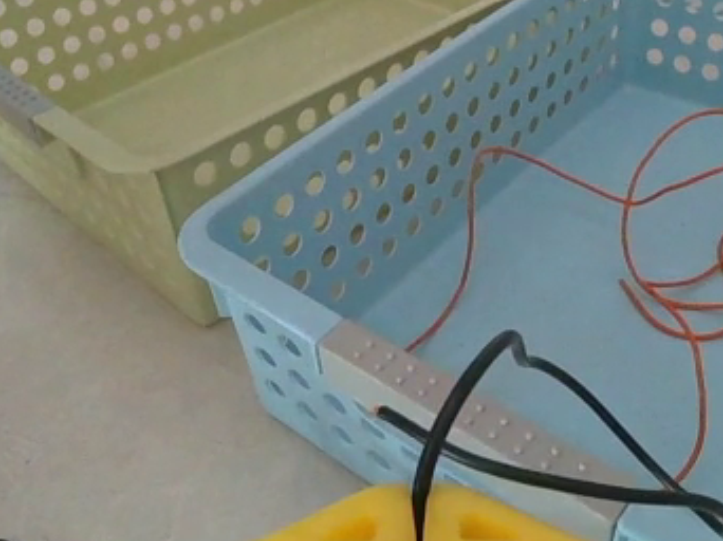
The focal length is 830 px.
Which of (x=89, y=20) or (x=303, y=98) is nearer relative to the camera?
(x=303, y=98)

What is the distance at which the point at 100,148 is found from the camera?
274mm

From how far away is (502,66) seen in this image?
13.12 inches

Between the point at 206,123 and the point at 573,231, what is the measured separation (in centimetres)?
20.2

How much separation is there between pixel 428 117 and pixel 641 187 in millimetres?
115

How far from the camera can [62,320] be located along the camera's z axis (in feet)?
1.10

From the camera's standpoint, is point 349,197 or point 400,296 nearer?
point 349,197

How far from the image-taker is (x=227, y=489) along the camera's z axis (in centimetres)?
27.2

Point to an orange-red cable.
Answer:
(694, 241)

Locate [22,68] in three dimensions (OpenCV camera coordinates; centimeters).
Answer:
(-17.1, -10.2, 42.2)

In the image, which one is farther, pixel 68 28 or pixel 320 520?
pixel 68 28

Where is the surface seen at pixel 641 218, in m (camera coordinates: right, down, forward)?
(0.119, -0.022, 0.345)

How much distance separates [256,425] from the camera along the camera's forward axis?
11.35 inches

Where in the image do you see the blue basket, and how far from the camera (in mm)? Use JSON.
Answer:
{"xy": [561, 282], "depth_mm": 322}

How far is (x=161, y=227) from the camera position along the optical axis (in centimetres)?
28.7

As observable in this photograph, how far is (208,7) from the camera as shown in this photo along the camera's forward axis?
48.0 cm

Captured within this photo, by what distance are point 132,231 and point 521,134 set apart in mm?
171

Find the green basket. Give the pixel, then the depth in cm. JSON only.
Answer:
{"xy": [15, 91], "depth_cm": 30.7}

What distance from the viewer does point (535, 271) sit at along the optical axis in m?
0.33

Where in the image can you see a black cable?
(612,425)
